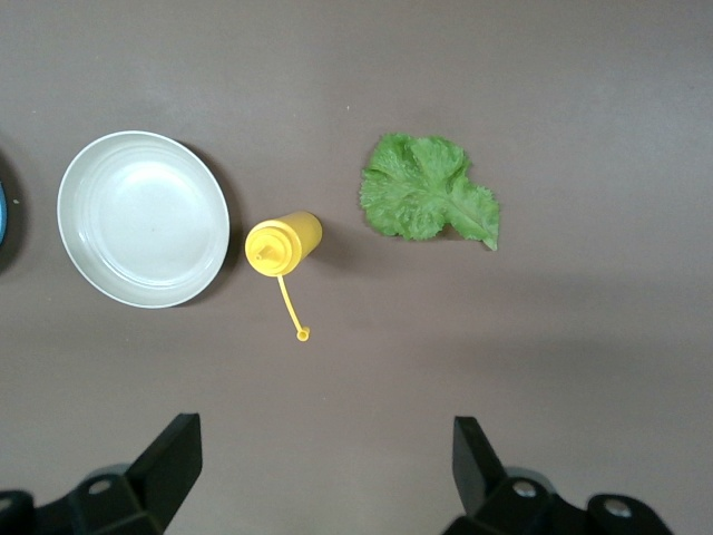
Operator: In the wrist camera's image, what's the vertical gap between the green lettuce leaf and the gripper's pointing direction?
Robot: up: 11.1 cm
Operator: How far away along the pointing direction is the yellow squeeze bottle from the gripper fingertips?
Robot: 19.0 cm
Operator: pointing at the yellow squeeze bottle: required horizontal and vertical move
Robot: left: 5.2 cm; up: 5.8 cm
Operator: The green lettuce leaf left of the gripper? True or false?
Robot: false
